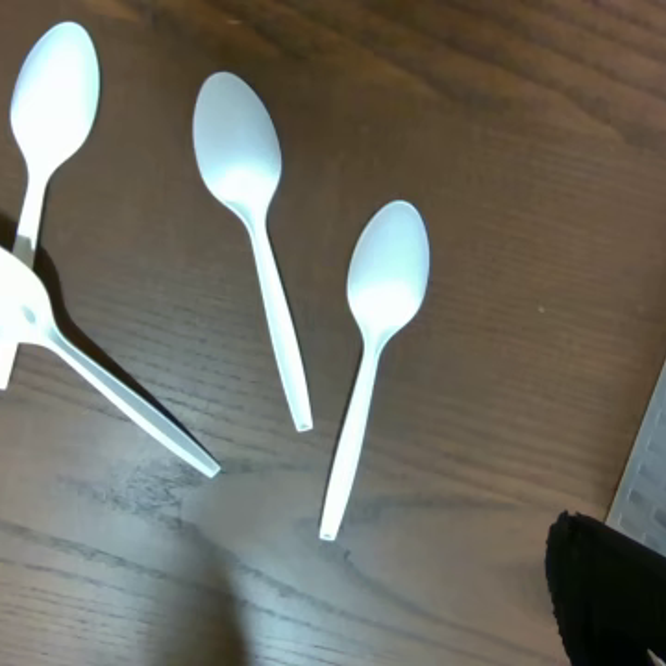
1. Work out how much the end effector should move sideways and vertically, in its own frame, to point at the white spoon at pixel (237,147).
left: 0.9 centimeters, then up: 3.0 centimeters
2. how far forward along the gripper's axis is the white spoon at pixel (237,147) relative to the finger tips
roughly 20.4 centimeters
